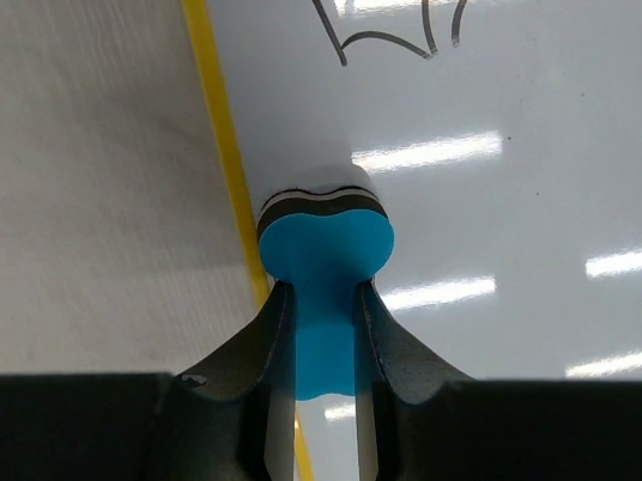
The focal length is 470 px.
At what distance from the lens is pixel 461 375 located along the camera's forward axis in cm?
7.5

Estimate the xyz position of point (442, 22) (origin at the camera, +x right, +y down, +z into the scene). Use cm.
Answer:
(3.2, -5.8, 12.3)

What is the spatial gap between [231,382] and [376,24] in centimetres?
9.8

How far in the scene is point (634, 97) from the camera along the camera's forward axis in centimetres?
13.8

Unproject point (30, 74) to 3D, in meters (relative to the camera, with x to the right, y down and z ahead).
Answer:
(-0.077, -0.044, 0.125)

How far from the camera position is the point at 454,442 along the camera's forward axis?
3.2 cm

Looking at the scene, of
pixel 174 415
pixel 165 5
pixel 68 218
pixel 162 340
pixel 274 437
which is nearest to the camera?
pixel 174 415

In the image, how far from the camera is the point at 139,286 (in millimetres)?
163

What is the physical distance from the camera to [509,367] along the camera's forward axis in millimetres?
197

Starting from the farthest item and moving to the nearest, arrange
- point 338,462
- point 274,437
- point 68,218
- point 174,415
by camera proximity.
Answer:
point 338,462
point 68,218
point 274,437
point 174,415

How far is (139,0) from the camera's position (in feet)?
0.387

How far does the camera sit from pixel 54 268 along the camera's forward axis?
157mm

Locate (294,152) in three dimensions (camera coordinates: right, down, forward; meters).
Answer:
(-0.008, -0.026, 0.140)

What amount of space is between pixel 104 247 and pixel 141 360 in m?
0.051

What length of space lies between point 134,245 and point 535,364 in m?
0.166

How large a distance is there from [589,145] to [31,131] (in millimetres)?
167

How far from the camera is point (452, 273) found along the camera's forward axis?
0.549 feet

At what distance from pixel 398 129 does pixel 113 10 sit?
82mm

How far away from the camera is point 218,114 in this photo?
13.4cm

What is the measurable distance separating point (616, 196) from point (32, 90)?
0.182 meters

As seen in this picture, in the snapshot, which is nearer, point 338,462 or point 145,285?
point 145,285

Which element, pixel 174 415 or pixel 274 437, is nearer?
pixel 174 415

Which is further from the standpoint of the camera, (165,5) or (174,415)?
(165,5)
